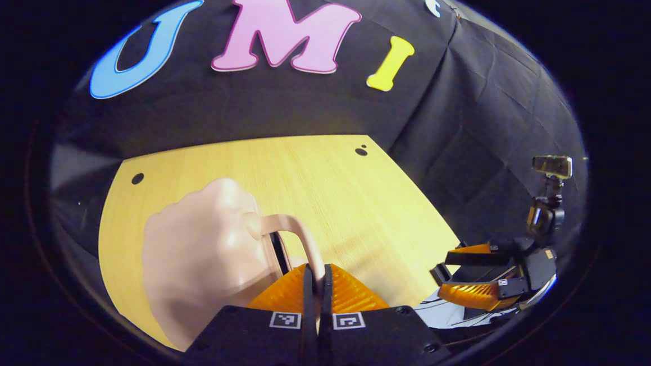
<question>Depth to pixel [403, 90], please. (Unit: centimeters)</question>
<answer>66.5 cm</answer>
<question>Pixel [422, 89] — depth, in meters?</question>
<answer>0.688 m</answer>
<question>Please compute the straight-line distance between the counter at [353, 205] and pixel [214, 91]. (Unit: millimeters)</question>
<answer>601 mm</answer>
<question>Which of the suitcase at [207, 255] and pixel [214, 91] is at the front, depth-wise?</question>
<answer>the suitcase at [207, 255]</answer>
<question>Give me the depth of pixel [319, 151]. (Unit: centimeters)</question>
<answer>73.3 cm</answer>
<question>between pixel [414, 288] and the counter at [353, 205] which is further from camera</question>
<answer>the counter at [353, 205]</answer>
